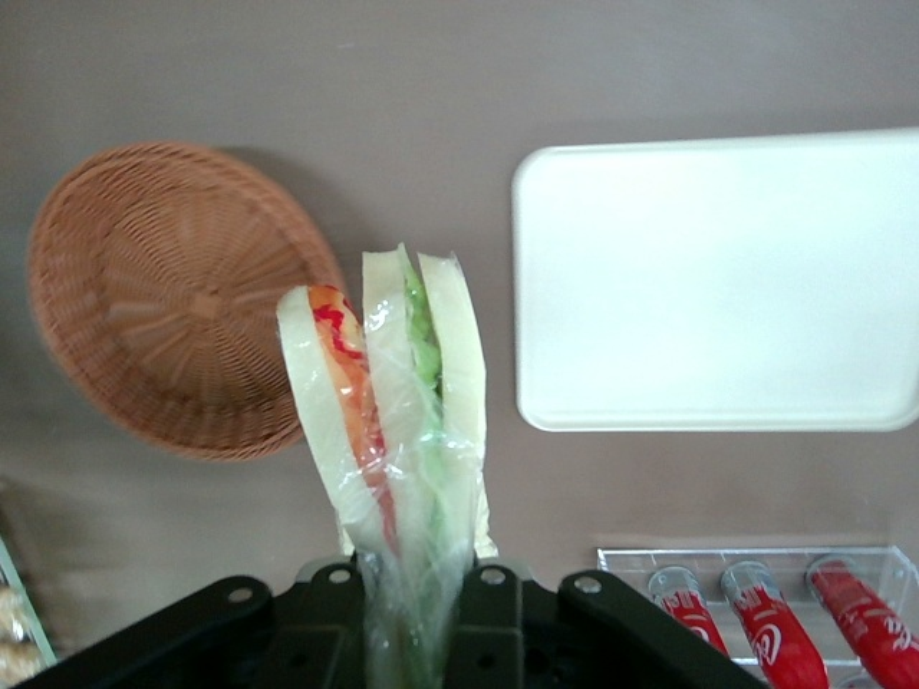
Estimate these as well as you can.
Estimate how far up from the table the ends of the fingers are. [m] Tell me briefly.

The drop is 0.369 m.

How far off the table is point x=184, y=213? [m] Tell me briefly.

It's 0.017 m up.

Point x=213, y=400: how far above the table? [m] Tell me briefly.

Its height is 0.016 m.

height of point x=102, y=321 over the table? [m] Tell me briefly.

Its height is 0.018 m.

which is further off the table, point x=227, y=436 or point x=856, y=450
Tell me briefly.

It's point x=227, y=436.

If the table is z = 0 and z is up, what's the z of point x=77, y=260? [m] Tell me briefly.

It's 0.031 m up.

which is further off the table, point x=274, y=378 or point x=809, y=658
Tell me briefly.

It's point x=809, y=658.

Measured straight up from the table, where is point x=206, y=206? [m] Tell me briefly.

Its height is 0.017 m.

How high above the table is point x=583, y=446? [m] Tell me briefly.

Its height is 0.000 m.

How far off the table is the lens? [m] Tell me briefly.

It's 0.500 m up.

